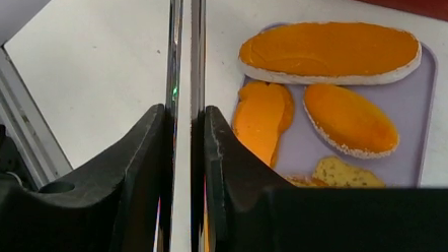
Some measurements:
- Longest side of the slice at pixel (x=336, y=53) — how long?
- 20.4 centimeters
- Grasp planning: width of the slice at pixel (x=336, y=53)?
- 7.3 centimeters
